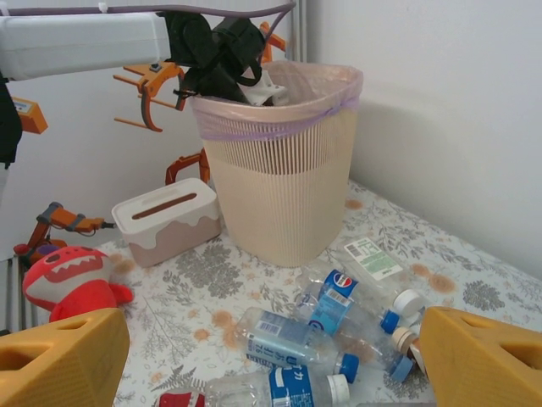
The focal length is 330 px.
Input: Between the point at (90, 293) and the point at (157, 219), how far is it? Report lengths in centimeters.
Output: About 16.9cm
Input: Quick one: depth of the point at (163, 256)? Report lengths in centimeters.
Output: About 63.8cm
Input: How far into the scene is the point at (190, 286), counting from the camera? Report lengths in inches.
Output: About 23.0in
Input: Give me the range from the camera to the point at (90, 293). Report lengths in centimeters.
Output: About 49.6cm
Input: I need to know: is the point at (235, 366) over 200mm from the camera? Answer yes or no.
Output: Yes
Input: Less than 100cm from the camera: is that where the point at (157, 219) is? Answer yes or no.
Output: Yes
